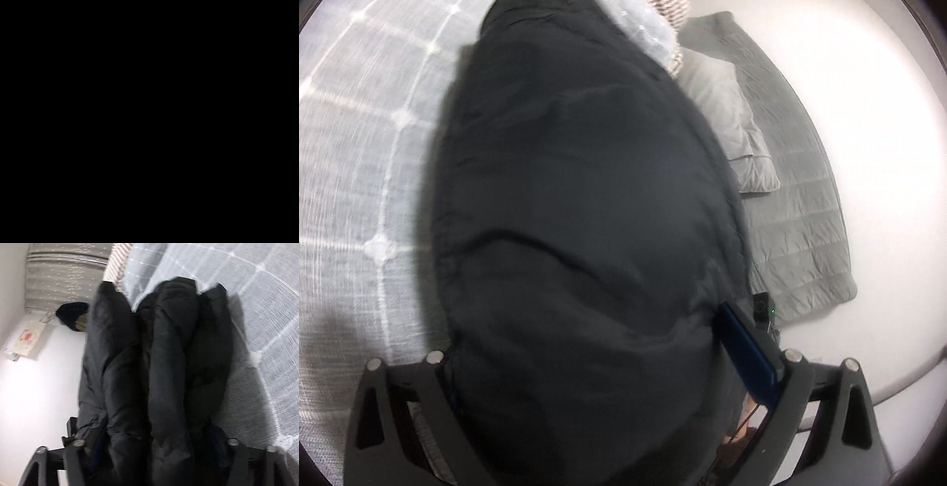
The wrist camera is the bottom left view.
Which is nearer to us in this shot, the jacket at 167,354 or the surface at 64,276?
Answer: jacket at 167,354
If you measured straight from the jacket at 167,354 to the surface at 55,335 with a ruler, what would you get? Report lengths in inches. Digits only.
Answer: 106.7
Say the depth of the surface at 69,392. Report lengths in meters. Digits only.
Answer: 1.739
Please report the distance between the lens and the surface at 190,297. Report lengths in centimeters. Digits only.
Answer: 10.5
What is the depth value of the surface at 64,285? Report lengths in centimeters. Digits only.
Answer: 183.5
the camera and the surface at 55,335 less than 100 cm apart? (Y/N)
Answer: N
